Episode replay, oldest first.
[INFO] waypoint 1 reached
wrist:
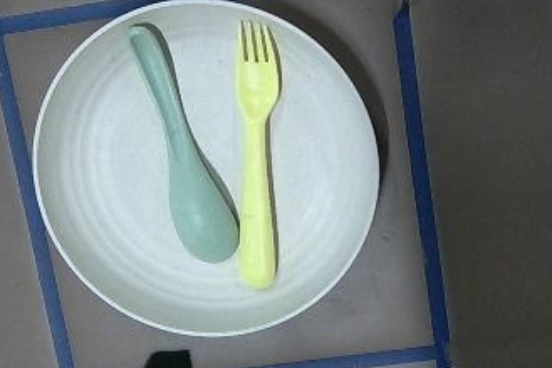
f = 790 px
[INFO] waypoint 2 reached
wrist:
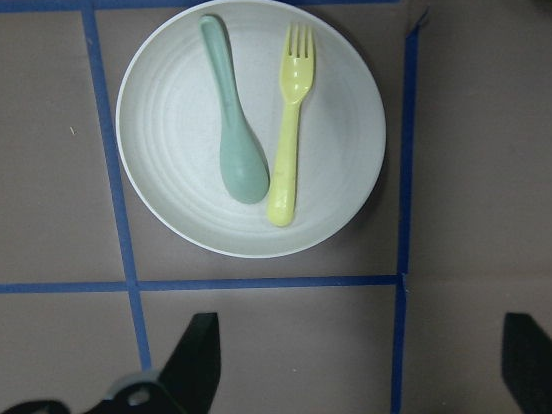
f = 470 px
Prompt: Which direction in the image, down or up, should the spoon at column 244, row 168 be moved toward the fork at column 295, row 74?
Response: Up.

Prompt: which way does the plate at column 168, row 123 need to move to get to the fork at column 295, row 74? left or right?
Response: Right.

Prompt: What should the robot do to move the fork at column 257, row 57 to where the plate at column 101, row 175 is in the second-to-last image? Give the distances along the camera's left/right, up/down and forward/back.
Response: 100 millimetres to the left, 72 millimetres down, 22 millimetres forward.

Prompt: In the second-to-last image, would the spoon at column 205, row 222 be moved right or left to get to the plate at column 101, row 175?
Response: Left.

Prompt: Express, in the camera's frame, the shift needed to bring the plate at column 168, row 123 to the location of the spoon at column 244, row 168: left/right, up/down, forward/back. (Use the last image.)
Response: 61 millimetres to the right, 36 millimetres down, 6 millimetres forward.

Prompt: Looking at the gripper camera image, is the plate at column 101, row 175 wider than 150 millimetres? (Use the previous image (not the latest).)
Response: Yes.

